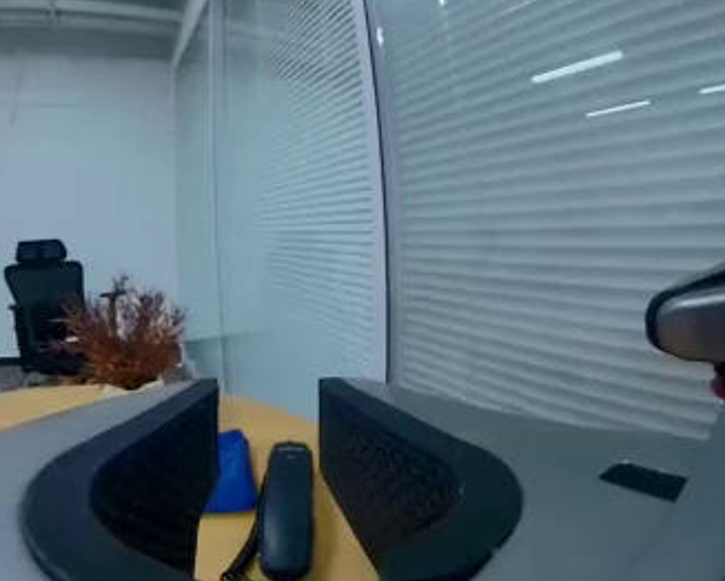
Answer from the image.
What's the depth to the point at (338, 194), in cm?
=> roughly 72.0 centimetres
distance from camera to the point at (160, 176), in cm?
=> roughly 215.6 centimetres
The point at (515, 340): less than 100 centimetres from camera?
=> yep
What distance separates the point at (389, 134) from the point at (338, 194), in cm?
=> roughly 18.8 centimetres
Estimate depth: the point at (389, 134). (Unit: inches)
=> roughly 22.9 inches
